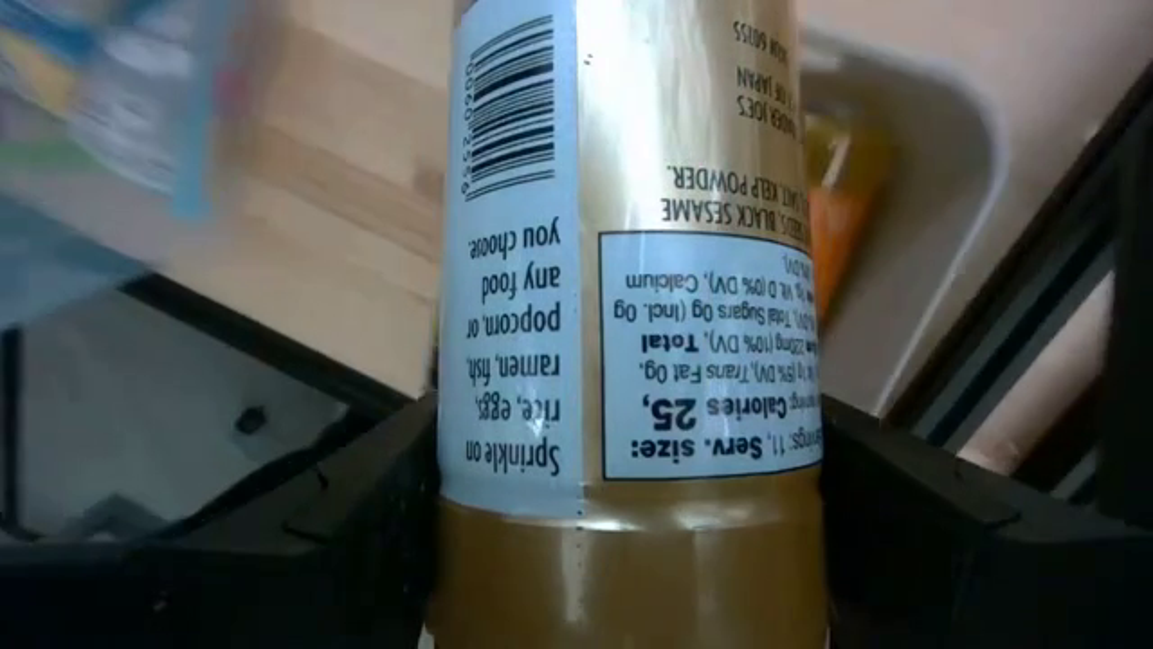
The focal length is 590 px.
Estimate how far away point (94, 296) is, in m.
0.307
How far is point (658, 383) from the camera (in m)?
0.070
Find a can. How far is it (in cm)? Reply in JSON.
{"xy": [631, 438], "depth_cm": 6.9}
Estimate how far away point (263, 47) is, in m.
0.244
